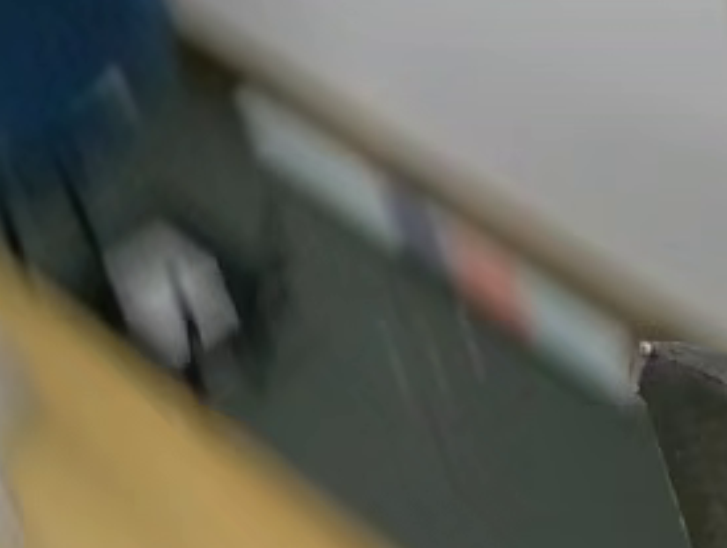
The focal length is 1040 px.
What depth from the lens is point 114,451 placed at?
0.314 m

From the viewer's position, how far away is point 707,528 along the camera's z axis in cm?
10.0

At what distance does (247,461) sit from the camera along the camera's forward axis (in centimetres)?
31.9

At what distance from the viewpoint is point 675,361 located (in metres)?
0.105
